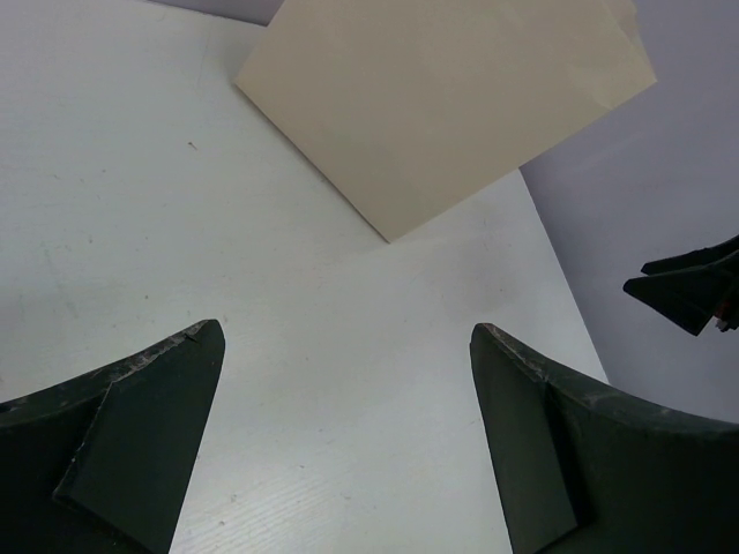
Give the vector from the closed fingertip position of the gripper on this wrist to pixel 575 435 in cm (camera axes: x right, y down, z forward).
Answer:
(4.2, 1.0, -7.3)

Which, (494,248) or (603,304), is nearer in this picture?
(494,248)

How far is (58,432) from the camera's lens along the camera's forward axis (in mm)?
71

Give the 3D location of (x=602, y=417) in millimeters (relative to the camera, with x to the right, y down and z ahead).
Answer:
(38, 22, 72)

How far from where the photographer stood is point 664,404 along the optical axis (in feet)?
2.483

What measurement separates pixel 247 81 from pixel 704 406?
823 millimetres

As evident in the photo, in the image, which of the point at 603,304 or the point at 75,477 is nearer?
the point at 75,477

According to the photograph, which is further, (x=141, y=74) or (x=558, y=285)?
(x=558, y=285)

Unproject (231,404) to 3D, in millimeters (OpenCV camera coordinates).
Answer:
(-112, 107, 394)

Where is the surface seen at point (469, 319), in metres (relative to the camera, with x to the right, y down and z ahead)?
(0.145, 0.051, 0.608)

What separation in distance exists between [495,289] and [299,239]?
321 mm

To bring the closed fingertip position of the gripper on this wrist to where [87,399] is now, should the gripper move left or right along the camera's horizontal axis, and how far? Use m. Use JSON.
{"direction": "left", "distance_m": 0.045}

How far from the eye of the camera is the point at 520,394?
0.103 metres

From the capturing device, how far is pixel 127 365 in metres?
0.103

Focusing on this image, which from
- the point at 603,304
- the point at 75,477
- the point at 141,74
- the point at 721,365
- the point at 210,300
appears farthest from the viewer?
the point at 603,304

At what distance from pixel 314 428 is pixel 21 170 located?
33.0 centimetres

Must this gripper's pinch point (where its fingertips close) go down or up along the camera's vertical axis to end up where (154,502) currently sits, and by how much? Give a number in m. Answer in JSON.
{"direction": "down", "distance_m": 0.034}

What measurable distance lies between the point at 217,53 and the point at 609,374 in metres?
0.780

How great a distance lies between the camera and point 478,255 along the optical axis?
0.664 m

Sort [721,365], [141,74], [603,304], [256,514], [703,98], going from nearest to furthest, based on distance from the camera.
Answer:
[256,514]
[141,74]
[703,98]
[721,365]
[603,304]

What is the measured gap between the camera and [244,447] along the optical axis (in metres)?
0.388

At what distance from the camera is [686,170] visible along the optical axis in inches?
26.73

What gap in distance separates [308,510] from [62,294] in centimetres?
27.3

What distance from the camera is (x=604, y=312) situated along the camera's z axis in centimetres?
79.4

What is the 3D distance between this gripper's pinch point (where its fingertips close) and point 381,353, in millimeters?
363

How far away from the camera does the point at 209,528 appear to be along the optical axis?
0.353 metres

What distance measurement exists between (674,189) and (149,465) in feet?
2.688
